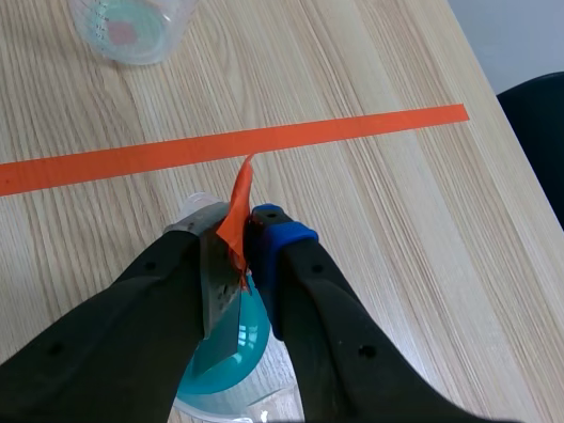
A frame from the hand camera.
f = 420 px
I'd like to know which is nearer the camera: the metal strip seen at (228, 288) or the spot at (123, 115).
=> The nearer one is the metal strip seen at (228, 288).
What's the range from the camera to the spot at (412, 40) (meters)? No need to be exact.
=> 0.45 meters or so.
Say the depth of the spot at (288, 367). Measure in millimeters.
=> 277 millimeters from the camera.
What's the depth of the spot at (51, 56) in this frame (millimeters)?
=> Roughly 285 millimeters.
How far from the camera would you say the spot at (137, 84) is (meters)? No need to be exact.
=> Somewhere near 0.30 meters.
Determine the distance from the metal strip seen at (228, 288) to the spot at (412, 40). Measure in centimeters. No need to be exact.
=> Just about 42 centimeters.
